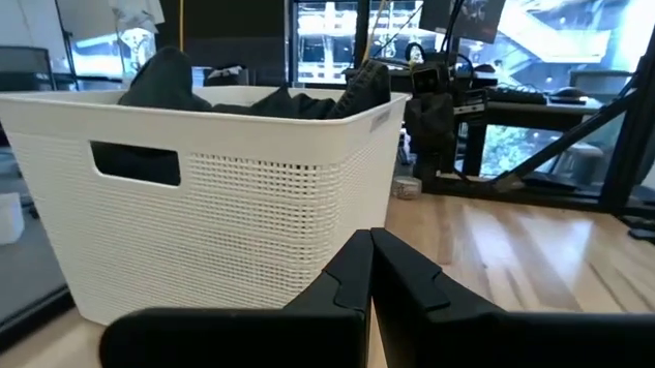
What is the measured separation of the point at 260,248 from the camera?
0.238 m

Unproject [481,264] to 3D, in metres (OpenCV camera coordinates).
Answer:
(0.216, 0.112, 0.464)

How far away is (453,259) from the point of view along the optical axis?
0.469m

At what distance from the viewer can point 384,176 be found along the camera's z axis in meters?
0.356

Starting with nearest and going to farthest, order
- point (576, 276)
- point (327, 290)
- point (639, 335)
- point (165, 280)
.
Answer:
point (639, 335) < point (327, 290) < point (165, 280) < point (576, 276)

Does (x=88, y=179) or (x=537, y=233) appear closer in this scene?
(x=88, y=179)

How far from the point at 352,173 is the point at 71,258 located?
0.926 ft

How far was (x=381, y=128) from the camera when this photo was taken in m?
0.282

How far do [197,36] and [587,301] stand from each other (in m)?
3.724

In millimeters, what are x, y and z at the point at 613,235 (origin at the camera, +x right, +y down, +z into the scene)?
(495, 89, 569)

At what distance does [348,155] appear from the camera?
21.3 cm

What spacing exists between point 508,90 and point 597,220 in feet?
1.724

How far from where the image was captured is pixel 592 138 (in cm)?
77.6

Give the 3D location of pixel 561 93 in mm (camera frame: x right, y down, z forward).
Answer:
(713, -276, 1008)

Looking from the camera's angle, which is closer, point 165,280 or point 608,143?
point 165,280

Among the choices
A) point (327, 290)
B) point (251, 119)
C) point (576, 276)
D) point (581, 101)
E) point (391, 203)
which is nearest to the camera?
point (327, 290)

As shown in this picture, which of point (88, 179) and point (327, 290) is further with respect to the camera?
point (88, 179)

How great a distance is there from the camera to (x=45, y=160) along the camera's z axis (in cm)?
27.8

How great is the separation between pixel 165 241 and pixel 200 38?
360.6 centimetres

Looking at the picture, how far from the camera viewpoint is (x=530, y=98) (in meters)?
1.001

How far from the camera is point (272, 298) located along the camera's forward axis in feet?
0.814

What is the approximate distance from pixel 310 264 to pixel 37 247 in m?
0.473
